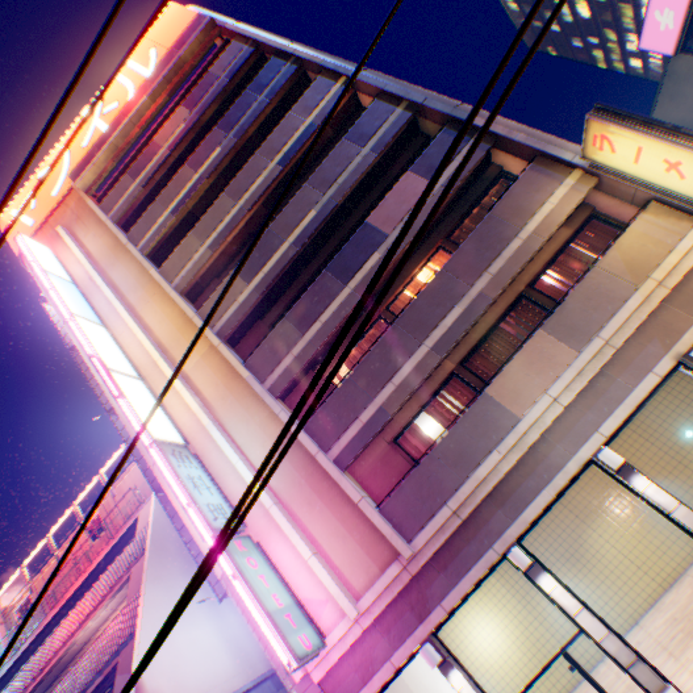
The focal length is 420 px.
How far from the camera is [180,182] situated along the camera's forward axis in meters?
18.0

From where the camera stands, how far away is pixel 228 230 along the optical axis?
52.2ft

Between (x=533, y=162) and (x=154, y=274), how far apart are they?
1361 cm

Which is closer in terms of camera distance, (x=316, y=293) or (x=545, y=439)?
(x=545, y=439)

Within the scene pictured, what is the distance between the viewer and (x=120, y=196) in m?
19.5

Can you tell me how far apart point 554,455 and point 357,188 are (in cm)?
1079

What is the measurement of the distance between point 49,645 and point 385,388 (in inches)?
781

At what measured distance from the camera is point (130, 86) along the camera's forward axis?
22.2m

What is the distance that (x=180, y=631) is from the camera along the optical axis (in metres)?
14.0

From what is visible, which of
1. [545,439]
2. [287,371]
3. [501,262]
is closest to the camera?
[545,439]

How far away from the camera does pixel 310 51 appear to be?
17.8 meters

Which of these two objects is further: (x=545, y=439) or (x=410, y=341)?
(x=410, y=341)

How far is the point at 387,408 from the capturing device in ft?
36.6

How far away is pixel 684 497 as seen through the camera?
14054 mm

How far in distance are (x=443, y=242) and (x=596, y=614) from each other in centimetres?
1063

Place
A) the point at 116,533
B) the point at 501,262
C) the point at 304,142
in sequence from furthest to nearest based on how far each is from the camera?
the point at 116,533 > the point at 304,142 > the point at 501,262

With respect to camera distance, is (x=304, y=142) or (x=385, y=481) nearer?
(x=385, y=481)

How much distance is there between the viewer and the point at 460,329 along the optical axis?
437 inches

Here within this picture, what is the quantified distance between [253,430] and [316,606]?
5155 mm

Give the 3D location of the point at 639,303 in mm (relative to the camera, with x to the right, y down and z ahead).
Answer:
(6668, -966, 9677)

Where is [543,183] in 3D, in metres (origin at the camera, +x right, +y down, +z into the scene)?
(5.29, -4.35, 11.60)

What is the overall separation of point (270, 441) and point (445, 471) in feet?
17.2

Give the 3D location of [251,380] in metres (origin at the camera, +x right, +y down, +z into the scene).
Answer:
(-2.94, 1.08, 13.01)
